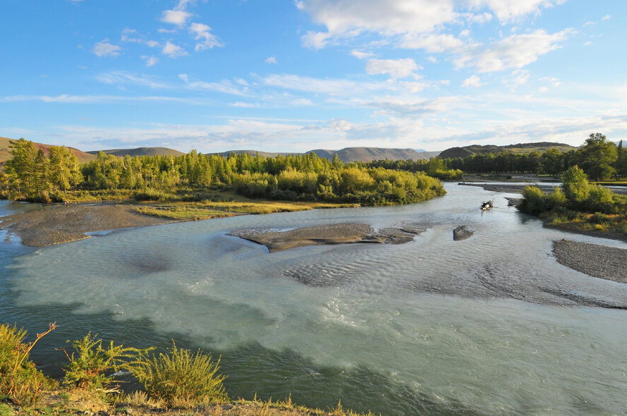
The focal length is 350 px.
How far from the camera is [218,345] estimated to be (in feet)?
38.5

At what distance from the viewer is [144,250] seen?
25.0 m

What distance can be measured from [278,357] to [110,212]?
41.0m

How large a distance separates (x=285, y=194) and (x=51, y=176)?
133 ft

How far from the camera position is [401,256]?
2520 cm

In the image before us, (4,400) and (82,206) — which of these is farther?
(82,206)

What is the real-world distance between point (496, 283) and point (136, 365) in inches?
698

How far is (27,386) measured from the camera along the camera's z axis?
6747 mm

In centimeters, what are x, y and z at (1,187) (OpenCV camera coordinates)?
(-6502, -426, 6634)

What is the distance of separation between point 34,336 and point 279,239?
19729 mm

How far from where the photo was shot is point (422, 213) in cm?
4730

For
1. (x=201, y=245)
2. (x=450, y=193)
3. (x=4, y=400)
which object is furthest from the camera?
(x=450, y=193)

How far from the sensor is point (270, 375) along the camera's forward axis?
1013cm

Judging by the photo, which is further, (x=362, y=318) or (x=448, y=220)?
(x=448, y=220)

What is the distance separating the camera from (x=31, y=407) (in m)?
6.25

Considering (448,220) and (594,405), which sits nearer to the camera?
(594,405)

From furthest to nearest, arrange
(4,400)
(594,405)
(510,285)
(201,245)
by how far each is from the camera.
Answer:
(201,245)
(510,285)
(594,405)
(4,400)

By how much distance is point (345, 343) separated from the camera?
40.2 feet

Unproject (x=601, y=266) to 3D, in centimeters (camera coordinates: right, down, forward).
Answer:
(1720, 362, 2297)

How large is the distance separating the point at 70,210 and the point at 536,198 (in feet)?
198

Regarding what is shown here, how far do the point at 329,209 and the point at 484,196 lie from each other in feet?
112

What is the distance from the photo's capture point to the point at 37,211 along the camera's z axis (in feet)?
143

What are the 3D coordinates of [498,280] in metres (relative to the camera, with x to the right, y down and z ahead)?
(9.84, 4.03, 19.95)
